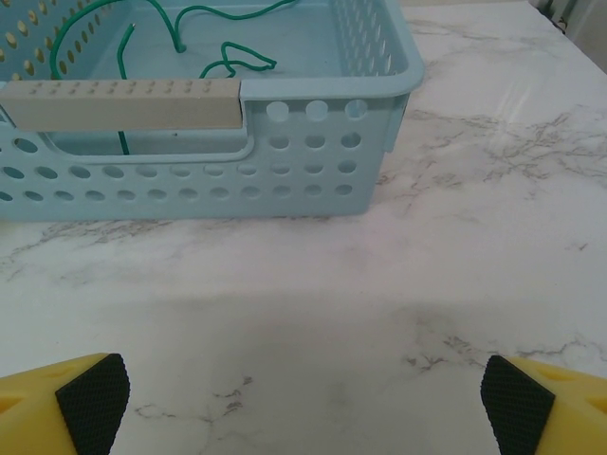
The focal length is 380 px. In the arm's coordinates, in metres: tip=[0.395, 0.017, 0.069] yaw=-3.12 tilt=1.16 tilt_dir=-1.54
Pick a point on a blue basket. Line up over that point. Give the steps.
Blue basket: pixel (323, 114)
Where the gripper would land: (308, 427)
Error right in the image: about 0.007 m
Error up in the image: about 0.088 m
Image right, in the arm's axes = (cos(yaw), sin(yaw)) = (cos(-3.12), sin(-3.12)) = (-1.000, -0.022)
Image up, in the arm's axes = (-sin(yaw), cos(yaw)) = (0.022, -1.000)
Move = error right * image right + error up * image up = 0.007 * (-1.000, -0.022) + 0.088 * (0.022, -1.000) = (-0.005, -0.088) m
New position = tip + move = (0.395, 0.017) + (-0.005, -0.088) = (0.390, -0.071) m
Distance to move = sqrt((-0.005)^2 + (-0.088)^2) = 0.088 m
Lined up to begin with (within 0.02 m)? 0.088 >= 0.02, so no
